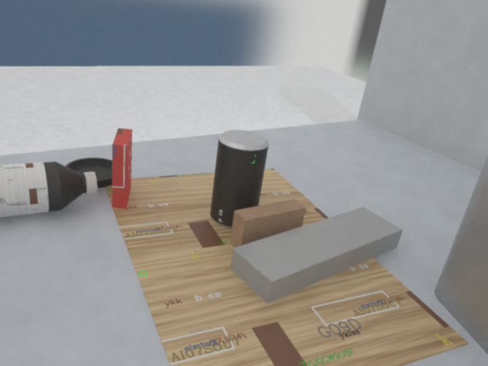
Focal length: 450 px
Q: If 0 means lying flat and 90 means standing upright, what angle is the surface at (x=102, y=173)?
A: 0 deg
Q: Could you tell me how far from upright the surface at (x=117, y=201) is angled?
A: 0 deg
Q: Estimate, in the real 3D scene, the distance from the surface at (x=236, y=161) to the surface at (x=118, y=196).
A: 17.5 centimeters
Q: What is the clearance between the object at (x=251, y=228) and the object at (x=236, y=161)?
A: 2.1 centimeters
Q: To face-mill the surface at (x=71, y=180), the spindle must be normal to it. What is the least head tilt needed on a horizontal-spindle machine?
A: 33 deg
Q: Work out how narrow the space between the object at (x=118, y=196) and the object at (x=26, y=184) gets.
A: 1.9 centimeters
